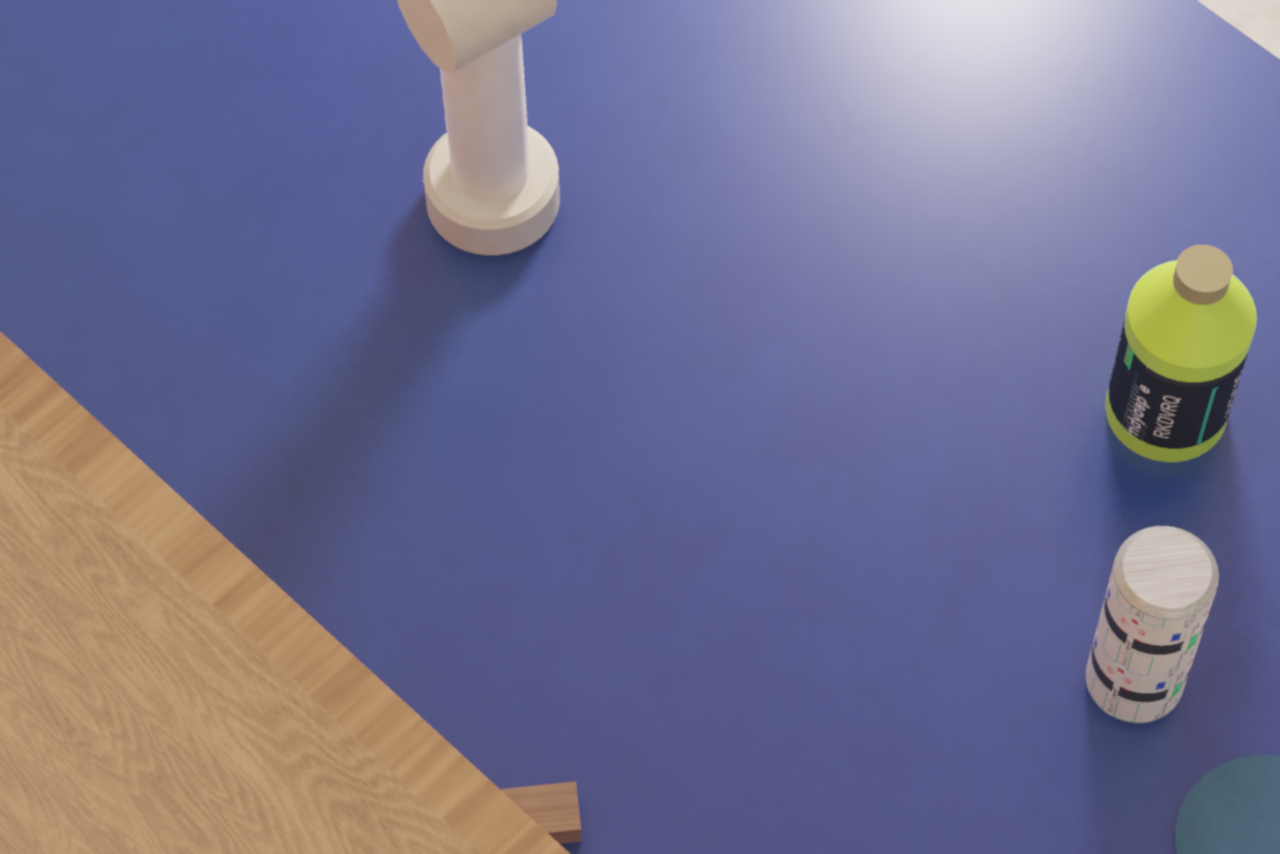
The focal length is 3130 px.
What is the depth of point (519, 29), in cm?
169.2
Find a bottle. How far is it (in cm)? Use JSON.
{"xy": [1180, 356], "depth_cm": 168.6}
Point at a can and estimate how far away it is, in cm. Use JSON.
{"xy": [1151, 623], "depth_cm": 159.0}
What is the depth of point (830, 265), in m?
1.84
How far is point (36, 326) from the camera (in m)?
1.83
